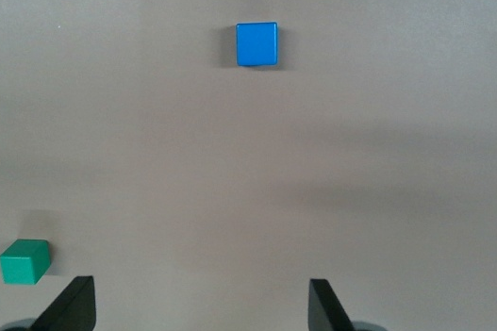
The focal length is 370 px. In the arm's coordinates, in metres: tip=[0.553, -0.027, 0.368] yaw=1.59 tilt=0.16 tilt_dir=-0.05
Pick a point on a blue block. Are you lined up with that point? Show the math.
Blue block: at (256, 38)
Where the gripper would land: (221, 125)
Gap right in the picture ≈ 0.044 m
Gap up in the picture ≈ 0.117 m
Picture right, in the arm's axes = (cos(yaw), sin(yaw)) = (cos(1.59), sin(1.59)) = (-0.019, 1.000)
Picture up, in the arm's axes = (-sin(yaw), cos(yaw)) = (-1.000, -0.019)
Move = gap right * picture right + gap up * picture up = 0.044 * (-0.019, 1.000) + 0.117 * (-1.000, -0.019) = (-0.118, 0.042) m
Goal = tip + move = (0.553, -0.027) + (-0.118, 0.042) = (0.435, 0.015) m
Length of the move = sqrt((-0.118)^2 + 0.042^2) = 0.125 m
Lined up (within 0.02 m)? 0.125 >= 0.02, so no
